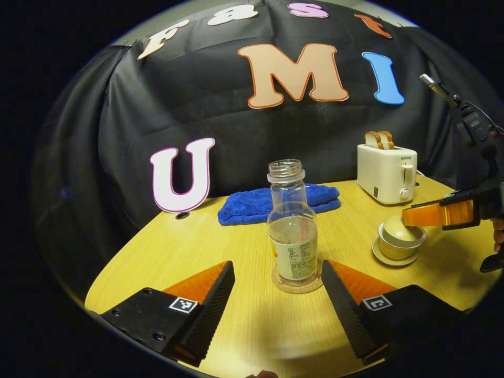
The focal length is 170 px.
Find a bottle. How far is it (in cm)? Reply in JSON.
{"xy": [292, 229], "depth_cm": 17.0}
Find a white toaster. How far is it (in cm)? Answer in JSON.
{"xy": [386, 166], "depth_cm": 35.2}
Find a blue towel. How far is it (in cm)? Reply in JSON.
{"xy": [246, 209], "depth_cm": 43.1}
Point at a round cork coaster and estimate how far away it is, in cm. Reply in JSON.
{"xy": [311, 286], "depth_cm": 20.1}
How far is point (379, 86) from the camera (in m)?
0.43
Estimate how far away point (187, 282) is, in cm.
9.5
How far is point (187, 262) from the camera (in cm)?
27.7
